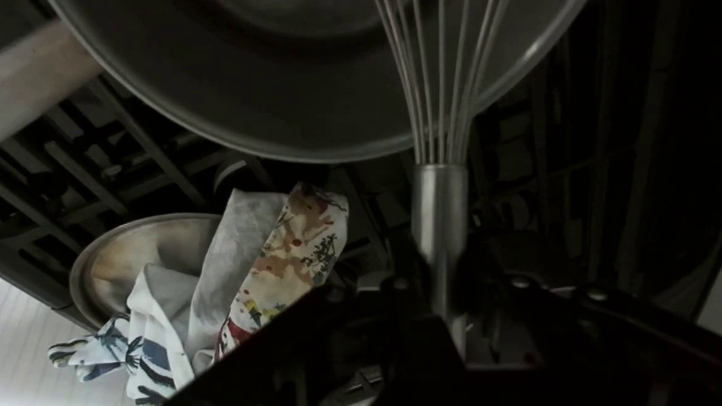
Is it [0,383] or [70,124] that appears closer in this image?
[70,124]

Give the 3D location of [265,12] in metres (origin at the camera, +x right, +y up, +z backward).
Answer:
(-0.050, 0.100, -0.239)

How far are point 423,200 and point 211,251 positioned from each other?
21.6 cm

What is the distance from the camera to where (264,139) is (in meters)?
0.192

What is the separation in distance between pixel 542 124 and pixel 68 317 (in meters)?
0.433

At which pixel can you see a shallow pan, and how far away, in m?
(119,255), 0.350 m

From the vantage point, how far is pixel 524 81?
0.325m

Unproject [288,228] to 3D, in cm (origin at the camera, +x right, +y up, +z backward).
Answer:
(-5.2, -1.8, -32.3)

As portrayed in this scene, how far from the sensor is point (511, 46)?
0.193m

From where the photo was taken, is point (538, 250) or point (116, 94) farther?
point (538, 250)

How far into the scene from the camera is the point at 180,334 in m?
0.311

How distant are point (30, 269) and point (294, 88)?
11.17 inches

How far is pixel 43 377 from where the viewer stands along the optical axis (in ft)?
3.262

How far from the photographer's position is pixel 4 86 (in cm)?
15.9

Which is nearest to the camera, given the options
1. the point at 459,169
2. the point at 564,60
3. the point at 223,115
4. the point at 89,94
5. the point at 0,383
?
the point at 459,169

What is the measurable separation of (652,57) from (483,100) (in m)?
0.206

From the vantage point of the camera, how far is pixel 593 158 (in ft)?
1.256

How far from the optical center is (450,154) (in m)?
0.151
